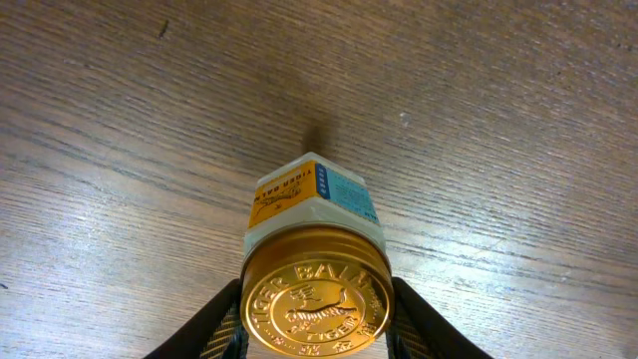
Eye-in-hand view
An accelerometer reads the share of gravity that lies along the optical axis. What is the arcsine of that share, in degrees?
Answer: Roughly 65 deg.
